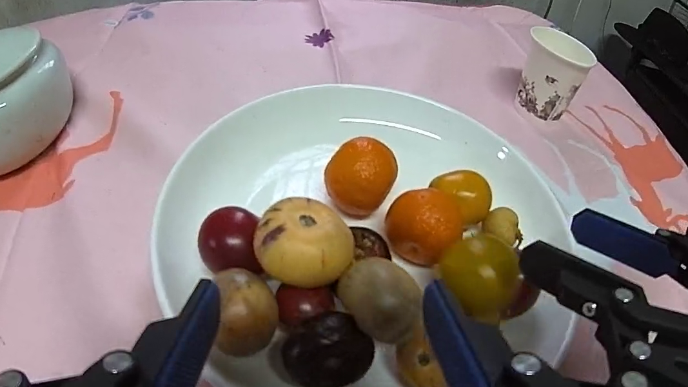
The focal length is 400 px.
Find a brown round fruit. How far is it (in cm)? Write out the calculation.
Pixel: (379, 299)
Endpoints: (356, 323), (412, 277)
Apparent size = √((412 − 356)² + (323 − 277)²) = 72 px
Real size ≈ 3.2 cm
Distance = focal length × real size ÷ apparent size = 400 × 3.2 ÷ 72 = 17.8 cm
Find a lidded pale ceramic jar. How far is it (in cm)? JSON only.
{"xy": [2, 112], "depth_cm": 21.6}
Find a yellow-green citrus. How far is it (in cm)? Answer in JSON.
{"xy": [479, 273], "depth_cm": 16.6}
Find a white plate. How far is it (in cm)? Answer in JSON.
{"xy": [385, 96], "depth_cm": 30.5}
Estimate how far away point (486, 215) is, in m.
0.24
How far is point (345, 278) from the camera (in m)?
0.17
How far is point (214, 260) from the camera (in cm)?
18.8
